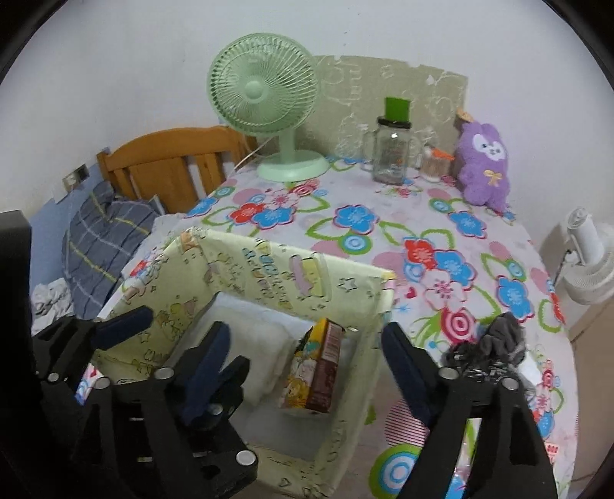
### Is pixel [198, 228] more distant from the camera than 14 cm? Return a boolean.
true

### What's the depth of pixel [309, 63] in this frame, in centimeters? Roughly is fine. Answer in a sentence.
Looking through the camera, pixel [309, 63] is about 29 cm away.

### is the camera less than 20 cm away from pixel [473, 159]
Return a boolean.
false

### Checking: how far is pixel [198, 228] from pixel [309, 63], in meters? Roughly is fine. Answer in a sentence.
The segment joining pixel [198, 228] and pixel [309, 63] has a length of 0.33 m.

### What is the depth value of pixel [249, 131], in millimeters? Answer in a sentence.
The z-distance from the camera to pixel [249, 131] is 402 mm.

